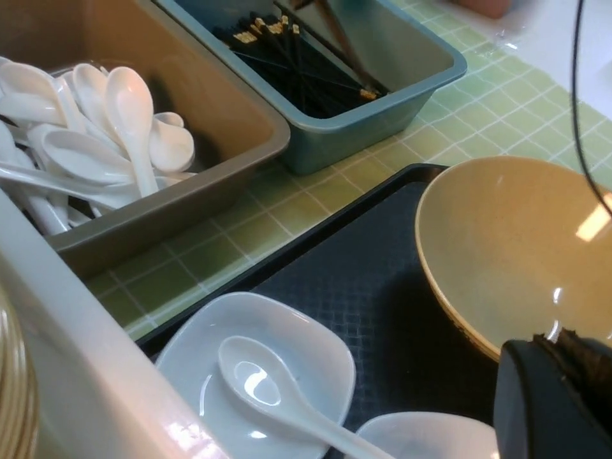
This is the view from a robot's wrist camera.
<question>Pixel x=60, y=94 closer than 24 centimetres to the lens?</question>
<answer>Nope.</answer>
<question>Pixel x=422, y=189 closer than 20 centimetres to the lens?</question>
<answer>Nope.</answer>
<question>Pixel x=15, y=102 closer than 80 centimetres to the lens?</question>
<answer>Yep.</answer>
